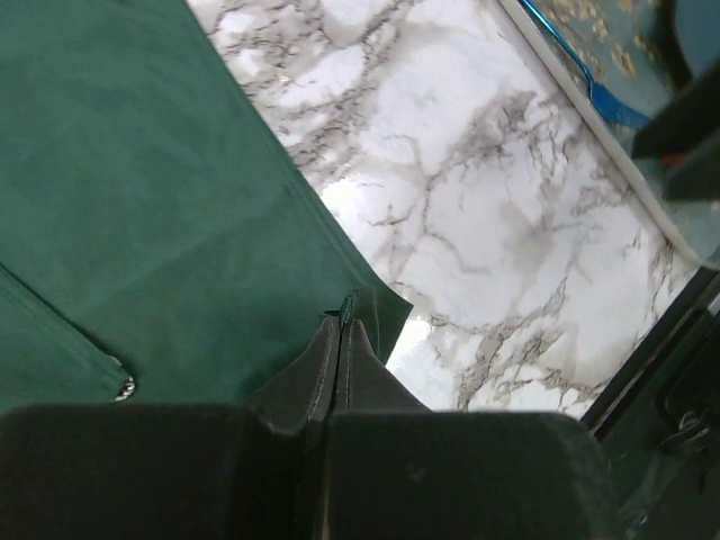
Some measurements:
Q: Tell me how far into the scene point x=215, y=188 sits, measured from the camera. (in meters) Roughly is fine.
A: Roughly 0.24 m.
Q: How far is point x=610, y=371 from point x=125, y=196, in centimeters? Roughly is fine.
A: Roughly 34 cm.
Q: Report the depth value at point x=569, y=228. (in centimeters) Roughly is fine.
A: Roughly 33 cm.
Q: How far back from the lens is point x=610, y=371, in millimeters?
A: Roughly 326 mm.
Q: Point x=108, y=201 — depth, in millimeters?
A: Roughly 220 mm.
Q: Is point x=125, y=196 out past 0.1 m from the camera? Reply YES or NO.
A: YES.
